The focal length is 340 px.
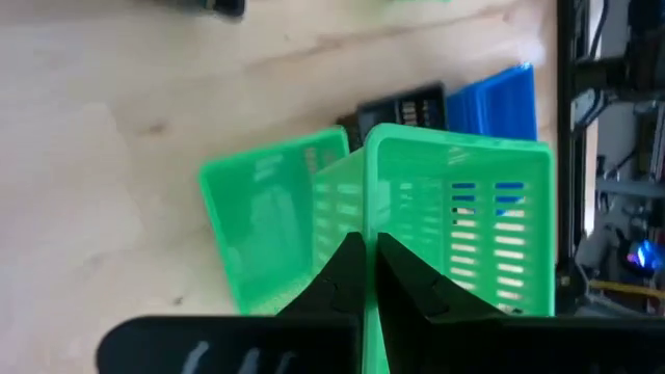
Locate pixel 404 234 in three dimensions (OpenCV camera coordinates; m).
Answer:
(0.039, 0.024, 0.175)

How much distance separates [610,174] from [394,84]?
11.554ft

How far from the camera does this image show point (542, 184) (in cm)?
14.5

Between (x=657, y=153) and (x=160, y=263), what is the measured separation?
440.0cm

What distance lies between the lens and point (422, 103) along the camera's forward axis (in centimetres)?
33.1

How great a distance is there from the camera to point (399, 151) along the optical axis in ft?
0.40

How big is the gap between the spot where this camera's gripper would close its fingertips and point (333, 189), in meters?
0.04

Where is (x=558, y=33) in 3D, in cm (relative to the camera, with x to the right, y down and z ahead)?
(36.6, -24.8, 53.2)

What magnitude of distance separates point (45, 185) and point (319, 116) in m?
0.20

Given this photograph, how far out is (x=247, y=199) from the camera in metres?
0.27

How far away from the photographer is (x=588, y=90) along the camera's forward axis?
1.759 feet

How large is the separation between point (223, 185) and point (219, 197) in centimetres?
1.0

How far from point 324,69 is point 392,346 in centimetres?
26.4

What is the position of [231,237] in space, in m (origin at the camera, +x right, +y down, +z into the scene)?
(-0.079, 0.039, 0.268)

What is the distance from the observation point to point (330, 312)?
58mm

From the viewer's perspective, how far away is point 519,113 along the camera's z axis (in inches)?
15.68

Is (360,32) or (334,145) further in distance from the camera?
(360,32)

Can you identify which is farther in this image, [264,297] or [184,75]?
[264,297]

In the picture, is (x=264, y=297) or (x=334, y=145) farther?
(x=264, y=297)

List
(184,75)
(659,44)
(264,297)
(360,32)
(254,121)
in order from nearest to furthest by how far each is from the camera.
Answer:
(184,75), (254,121), (264,297), (360,32), (659,44)

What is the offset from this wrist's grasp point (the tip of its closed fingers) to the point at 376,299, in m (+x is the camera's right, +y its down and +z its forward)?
(0.002, 0.012, -0.018)

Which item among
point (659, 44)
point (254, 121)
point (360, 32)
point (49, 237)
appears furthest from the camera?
point (659, 44)

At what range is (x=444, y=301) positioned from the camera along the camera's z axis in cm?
6.2

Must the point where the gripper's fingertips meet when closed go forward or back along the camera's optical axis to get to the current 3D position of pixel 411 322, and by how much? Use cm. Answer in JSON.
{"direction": "back", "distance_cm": 4.5}

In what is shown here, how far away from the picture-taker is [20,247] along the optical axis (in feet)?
0.64

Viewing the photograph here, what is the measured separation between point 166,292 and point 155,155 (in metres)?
0.10

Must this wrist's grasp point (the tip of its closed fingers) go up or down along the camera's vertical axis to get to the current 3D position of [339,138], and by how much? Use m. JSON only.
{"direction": "up", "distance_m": 0.056}
